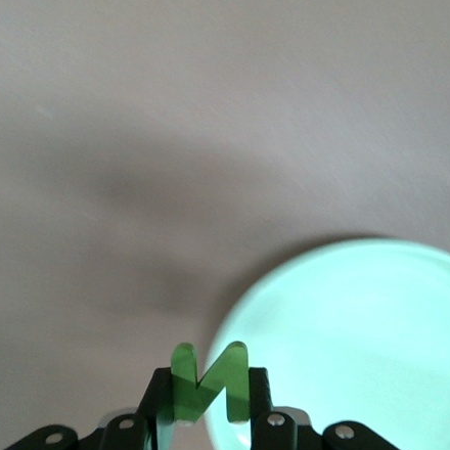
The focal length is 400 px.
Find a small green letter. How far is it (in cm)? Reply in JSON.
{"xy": [194, 396], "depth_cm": 15.0}
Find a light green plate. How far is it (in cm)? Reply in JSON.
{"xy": [385, 334], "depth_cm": 24.7}
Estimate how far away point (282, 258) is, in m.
0.245
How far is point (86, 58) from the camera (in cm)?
22.7
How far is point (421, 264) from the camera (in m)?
0.231
